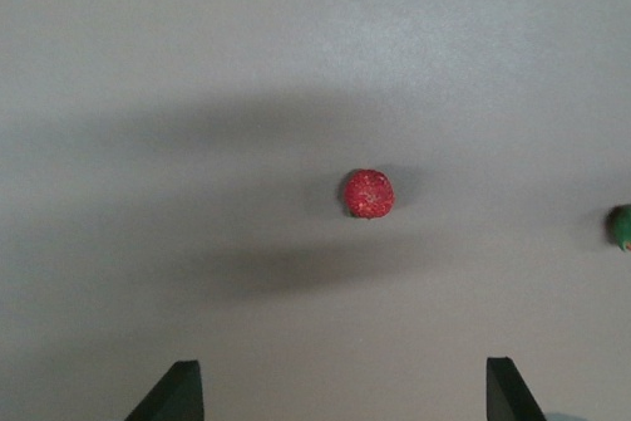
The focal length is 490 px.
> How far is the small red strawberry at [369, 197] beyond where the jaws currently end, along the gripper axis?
Approx. 145 mm.
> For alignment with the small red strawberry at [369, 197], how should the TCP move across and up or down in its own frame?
Right by 7 mm and up by 39 mm.
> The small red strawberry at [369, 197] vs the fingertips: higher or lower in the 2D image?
Higher.
